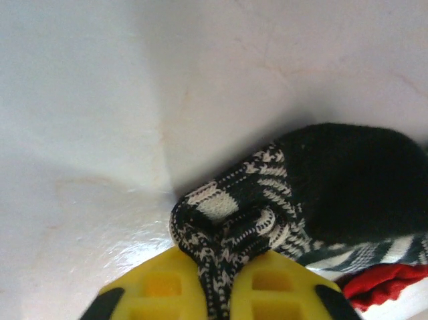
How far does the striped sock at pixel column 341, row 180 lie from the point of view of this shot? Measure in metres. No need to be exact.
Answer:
About 0.09 m.
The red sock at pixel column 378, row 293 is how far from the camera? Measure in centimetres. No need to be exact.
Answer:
The camera is 19 cm from the red sock at pixel column 378, row 293.
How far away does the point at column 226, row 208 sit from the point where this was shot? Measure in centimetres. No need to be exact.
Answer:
About 8 cm.
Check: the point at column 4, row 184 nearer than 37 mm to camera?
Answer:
nope
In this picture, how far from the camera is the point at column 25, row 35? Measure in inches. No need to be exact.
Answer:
Estimated at 2 in.
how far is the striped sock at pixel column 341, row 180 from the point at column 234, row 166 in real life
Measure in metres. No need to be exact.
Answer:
~0.04 m
